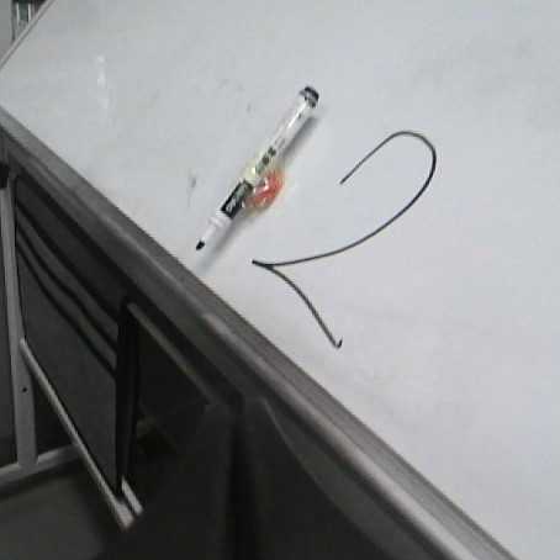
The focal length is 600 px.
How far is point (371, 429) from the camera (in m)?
0.313
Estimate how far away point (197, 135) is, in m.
0.521
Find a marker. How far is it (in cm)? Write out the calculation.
Location: (255, 169)
Endpoints: (198, 249), (315, 90)
Span in pixels = √((315 - 198)² + (249 - 90)²) = 197 px
True span ≈ 13.9 cm
Distance from the camera = focal length · true span / span in pixels = 600 · 13.9 / 197 = 42.3 cm
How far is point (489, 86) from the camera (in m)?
0.367
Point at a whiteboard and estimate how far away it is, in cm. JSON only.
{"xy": [480, 315], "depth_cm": 30.8}
